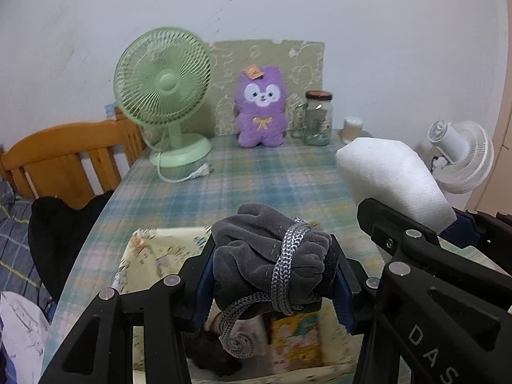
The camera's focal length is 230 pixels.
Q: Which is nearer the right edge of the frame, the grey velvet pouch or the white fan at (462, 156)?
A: The white fan.
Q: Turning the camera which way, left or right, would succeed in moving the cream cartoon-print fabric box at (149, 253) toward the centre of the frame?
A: Left.
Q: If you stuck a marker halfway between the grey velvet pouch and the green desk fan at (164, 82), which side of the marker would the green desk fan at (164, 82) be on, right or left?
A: Left.
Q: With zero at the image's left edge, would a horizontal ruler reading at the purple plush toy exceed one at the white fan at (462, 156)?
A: No.
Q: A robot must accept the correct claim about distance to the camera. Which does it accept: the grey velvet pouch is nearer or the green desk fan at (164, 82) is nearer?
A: The grey velvet pouch is nearer.
